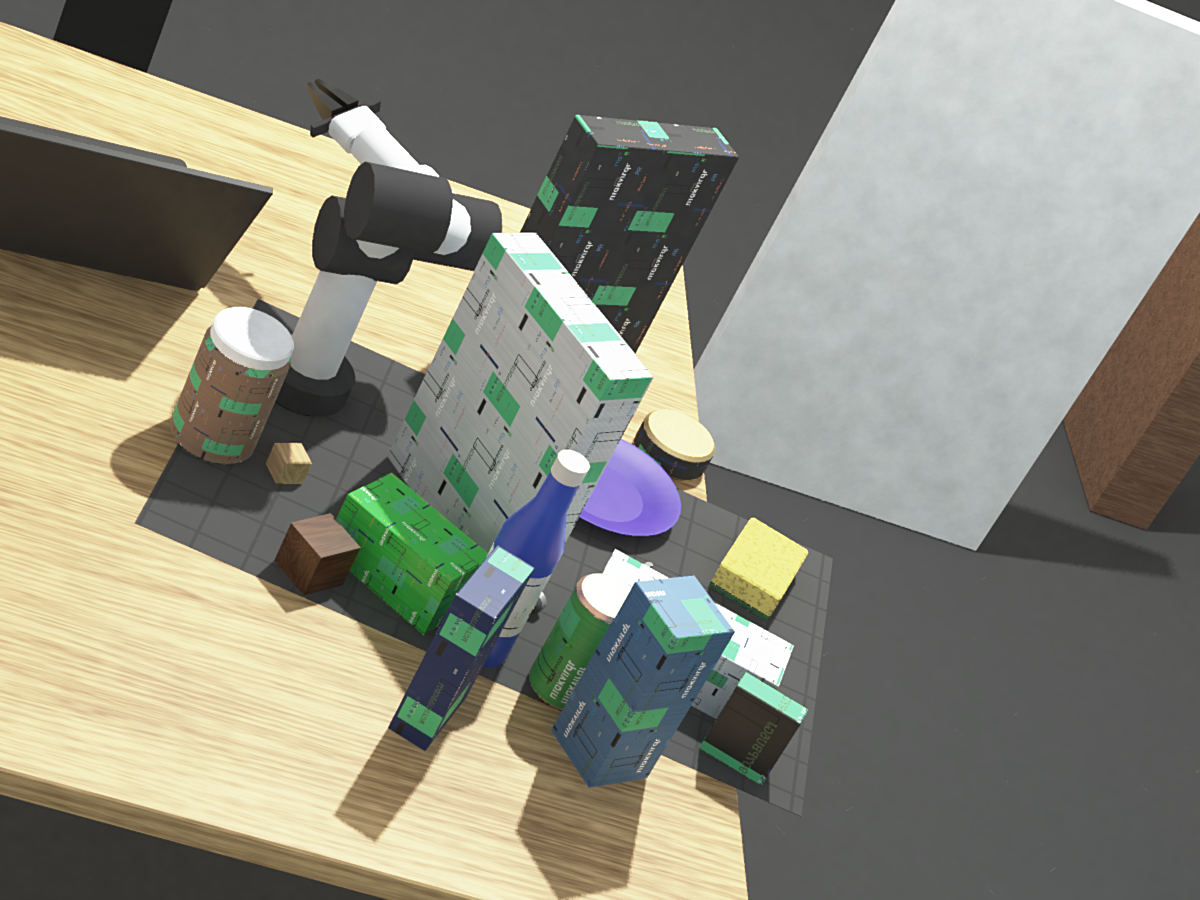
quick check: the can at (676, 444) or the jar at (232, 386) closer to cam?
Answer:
Of the can at (676, 444) and the jar at (232, 386), nearest the camera position is the jar.
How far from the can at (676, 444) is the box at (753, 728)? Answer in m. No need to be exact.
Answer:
Between the box at (753, 728) and the can at (676, 444), the distance is 0.4 m.
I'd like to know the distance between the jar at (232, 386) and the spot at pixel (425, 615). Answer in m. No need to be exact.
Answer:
Taking depth into account, the jar at (232, 386) and the spot at pixel (425, 615) are 0.3 m apart.
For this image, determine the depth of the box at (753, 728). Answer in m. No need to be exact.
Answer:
The scene depth at the box at (753, 728) is 2.3 m.
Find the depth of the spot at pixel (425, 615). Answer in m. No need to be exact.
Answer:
The spot at pixel (425, 615) has a depth from the camera of 2.3 m.
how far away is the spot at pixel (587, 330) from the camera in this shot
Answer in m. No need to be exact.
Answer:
The distance from the camera to the spot at pixel (587, 330) is 2.3 m.
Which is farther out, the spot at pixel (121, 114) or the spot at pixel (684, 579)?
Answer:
For the spot at pixel (121, 114) versus the spot at pixel (684, 579), the deeper object is the spot at pixel (121, 114).
